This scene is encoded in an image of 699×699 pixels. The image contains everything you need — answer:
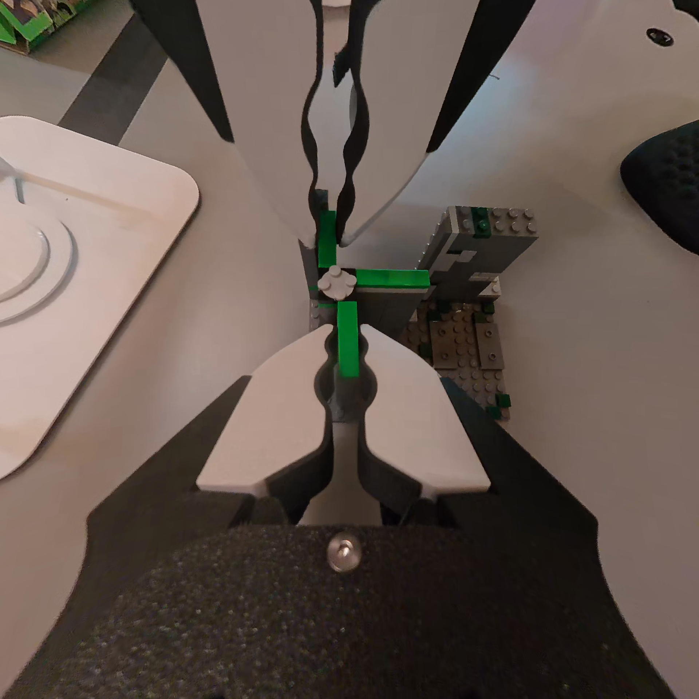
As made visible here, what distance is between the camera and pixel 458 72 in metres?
0.08

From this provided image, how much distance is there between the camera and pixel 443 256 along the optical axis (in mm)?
157

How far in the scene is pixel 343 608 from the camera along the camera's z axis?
43 millimetres

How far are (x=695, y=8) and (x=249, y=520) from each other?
930 mm

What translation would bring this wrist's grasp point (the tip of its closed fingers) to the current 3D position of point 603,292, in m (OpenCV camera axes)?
(0.200, -0.036, 0.086)

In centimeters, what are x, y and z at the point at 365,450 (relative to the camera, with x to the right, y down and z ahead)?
(0.4, 2.5, 7.2)

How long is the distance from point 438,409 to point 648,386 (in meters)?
0.23

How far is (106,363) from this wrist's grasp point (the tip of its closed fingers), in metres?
0.15

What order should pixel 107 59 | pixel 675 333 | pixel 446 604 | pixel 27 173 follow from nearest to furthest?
pixel 446 604 < pixel 27 173 < pixel 675 333 < pixel 107 59

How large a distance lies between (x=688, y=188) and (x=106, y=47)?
515 mm

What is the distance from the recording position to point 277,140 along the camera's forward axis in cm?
9.0

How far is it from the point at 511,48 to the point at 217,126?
0.41m

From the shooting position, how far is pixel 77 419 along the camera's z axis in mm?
163

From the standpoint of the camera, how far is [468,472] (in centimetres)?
6.7

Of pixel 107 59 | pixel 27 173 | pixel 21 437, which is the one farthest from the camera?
pixel 107 59

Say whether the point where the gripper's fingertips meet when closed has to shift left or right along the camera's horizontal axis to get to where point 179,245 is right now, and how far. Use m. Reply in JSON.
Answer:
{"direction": "left", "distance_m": 0.117}

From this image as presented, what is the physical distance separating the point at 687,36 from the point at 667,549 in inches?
23.16

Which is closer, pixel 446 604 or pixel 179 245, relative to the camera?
pixel 446 604

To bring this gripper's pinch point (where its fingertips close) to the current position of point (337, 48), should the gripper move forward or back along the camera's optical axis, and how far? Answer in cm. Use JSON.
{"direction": "forward", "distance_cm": 14.4}

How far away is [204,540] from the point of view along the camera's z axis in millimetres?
50

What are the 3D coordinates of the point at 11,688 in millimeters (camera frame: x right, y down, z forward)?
(-44, 45, 39)

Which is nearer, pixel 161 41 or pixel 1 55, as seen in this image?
pixel 161 41

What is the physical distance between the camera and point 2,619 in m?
0.13

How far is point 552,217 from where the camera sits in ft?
0.82

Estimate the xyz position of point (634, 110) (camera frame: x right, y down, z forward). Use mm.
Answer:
(298, -250, 306)

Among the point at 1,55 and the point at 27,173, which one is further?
the point at 1,55
